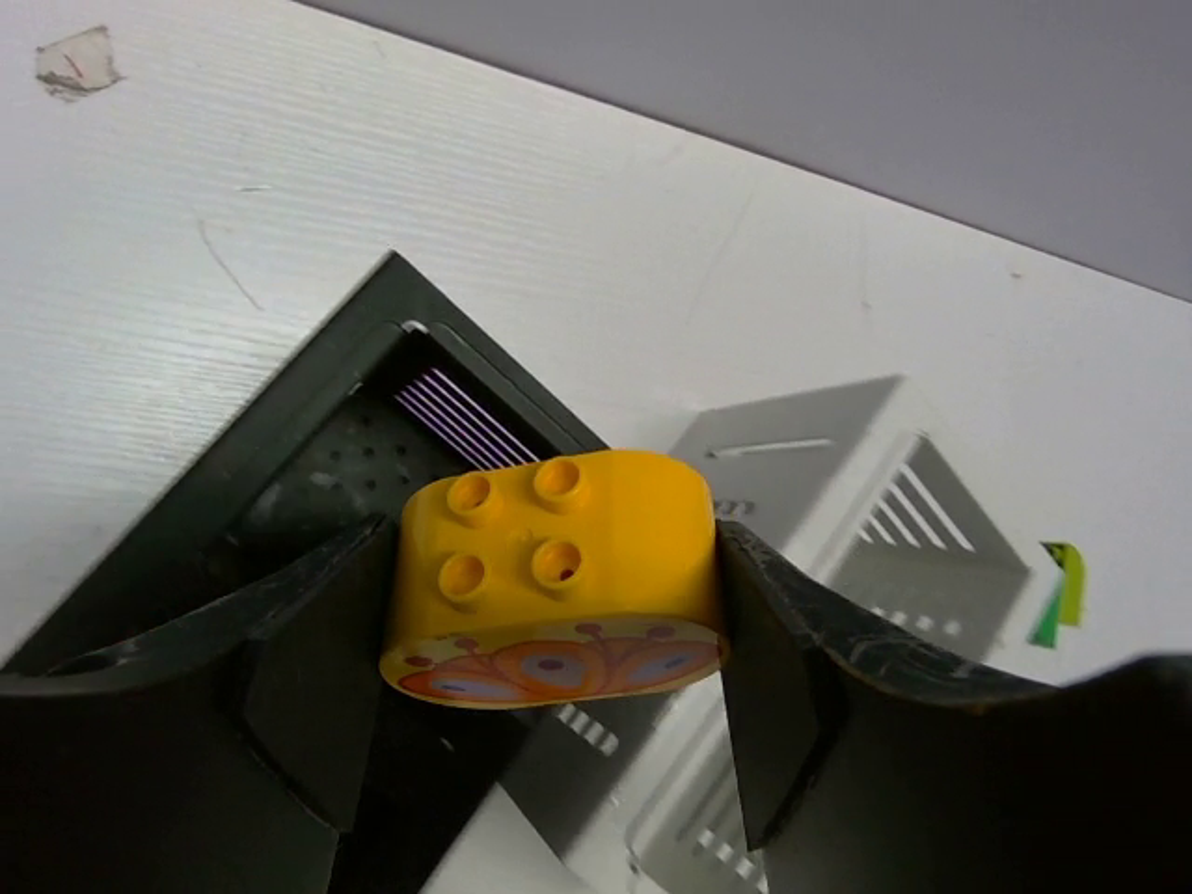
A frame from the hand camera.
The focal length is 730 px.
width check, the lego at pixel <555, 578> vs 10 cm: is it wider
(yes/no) No
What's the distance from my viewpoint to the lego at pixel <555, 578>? Roughly 11.6 cm from the viewpoint.
